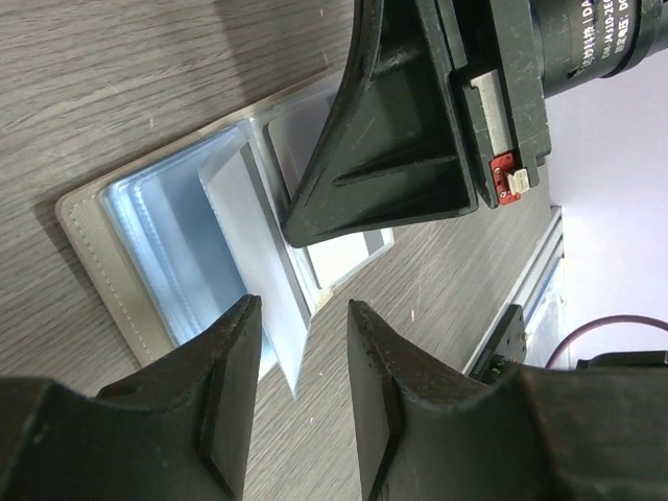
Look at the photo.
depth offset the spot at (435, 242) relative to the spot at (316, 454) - 3.7 in.
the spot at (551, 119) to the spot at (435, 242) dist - 13.2 in.
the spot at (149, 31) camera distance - 5.9 in.
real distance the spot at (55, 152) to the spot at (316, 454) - 7.5 in.
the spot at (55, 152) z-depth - 5.1 in.
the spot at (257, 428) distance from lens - 8.0 in.
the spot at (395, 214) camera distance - 7.2 in.
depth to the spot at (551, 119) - 22.0 in.
